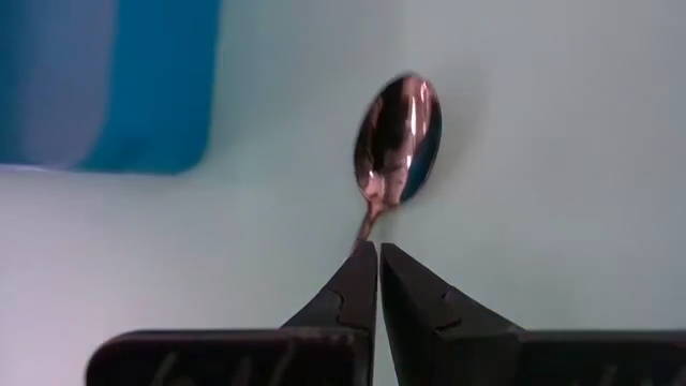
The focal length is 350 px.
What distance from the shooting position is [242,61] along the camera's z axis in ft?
0.54

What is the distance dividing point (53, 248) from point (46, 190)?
0.03m

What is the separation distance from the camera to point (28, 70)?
0.18m

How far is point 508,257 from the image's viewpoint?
14.2 centimetres

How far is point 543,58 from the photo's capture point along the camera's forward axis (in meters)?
0.15

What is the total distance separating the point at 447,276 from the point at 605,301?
0.203ft

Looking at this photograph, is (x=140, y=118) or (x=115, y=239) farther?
(x=115, y=239)

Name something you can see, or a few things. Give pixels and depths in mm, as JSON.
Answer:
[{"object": "dark metal spoon", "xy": [399, 139], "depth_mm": 135}]

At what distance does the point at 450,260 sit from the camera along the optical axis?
0.14m

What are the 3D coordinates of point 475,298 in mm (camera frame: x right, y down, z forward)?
(53, 42, 143)

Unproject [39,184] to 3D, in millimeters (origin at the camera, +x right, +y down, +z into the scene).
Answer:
(-156, -6, 174)

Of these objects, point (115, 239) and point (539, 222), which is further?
point (115, 239)

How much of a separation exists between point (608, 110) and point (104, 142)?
0.650ft

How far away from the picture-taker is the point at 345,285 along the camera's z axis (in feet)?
0.24

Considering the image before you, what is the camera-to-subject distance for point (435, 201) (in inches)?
5.82

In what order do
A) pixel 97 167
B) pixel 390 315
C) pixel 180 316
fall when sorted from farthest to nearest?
pixel 180 316 > pixel 97 167 > pixel 390 315

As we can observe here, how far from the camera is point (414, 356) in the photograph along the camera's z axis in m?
0.07

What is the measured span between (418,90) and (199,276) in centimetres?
12.5
